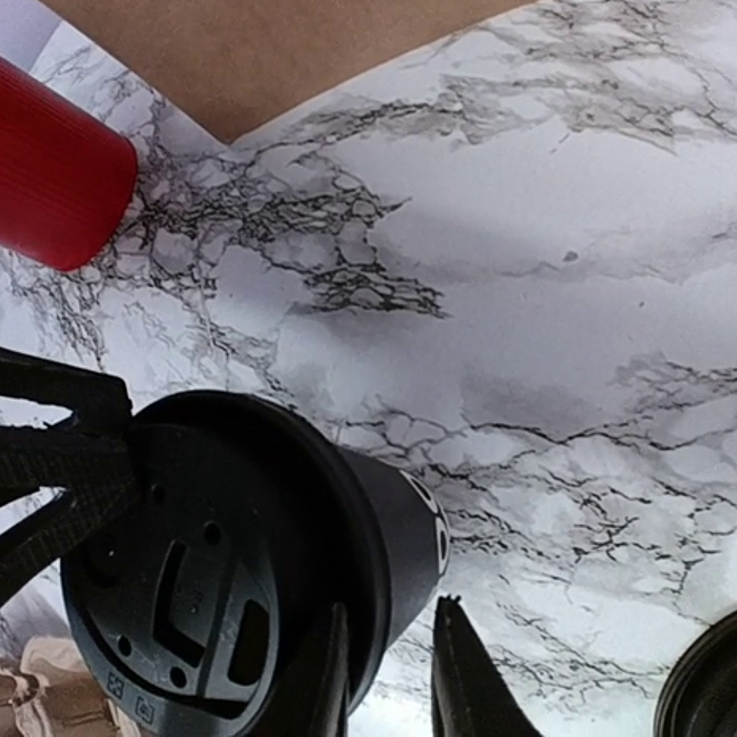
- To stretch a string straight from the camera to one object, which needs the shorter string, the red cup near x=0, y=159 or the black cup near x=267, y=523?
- the black cup
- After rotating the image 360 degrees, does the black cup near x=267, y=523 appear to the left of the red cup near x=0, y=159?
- no
